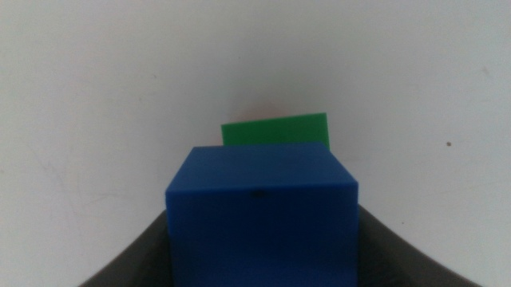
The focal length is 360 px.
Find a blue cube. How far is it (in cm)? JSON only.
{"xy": [263, 198], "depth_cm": 10.3}
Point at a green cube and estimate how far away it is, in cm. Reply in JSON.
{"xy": [299, 127], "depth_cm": 19.4}
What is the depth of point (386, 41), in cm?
27.7
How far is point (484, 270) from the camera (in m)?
0.29
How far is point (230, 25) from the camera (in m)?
0.27
